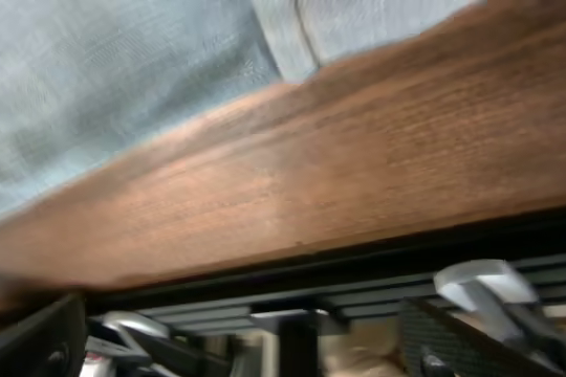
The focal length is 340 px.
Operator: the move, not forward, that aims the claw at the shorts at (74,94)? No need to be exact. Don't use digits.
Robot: Left two inches, up two inches
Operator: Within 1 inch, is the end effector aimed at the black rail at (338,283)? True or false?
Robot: False
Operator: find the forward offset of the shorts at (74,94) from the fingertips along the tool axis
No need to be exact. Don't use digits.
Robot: One inch
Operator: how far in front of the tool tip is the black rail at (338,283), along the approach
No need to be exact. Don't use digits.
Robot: Two inches
